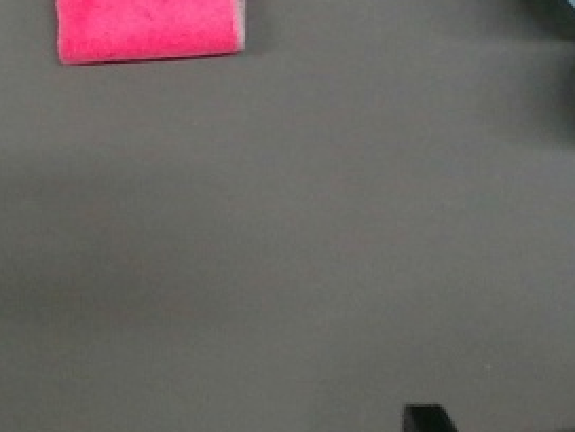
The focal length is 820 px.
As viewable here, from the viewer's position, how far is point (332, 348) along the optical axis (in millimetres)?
604

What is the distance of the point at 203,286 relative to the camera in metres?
0.586

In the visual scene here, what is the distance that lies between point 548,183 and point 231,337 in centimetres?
24.4

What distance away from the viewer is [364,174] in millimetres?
567

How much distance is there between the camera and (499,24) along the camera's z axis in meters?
0.541

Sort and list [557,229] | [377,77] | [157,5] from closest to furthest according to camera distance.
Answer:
[157,5], [377,77], [557,229]

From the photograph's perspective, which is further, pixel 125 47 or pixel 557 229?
pixel 557 229

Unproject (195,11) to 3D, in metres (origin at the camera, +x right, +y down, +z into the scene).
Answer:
(-0.059, -0.129, 0.508)

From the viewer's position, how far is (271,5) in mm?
529

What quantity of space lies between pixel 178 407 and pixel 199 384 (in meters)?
0.025

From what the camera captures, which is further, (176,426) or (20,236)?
(176,426)

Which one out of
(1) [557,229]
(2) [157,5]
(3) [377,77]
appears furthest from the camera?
(1) [557,229]

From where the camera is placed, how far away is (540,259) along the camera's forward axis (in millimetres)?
592

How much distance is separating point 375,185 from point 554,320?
163mm

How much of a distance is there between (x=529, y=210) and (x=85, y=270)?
0.311 meters

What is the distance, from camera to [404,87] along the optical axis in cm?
55.0

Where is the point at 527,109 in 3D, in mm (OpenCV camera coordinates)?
(158, -72, 559)

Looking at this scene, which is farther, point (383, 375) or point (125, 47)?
point (383, 375)

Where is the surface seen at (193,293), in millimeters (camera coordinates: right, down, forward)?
(-68, 54, 587)

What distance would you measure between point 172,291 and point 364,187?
0.505 ft

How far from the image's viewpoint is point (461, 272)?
592 mm

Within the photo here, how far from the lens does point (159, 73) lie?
538 mm

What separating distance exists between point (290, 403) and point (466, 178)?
206 mm
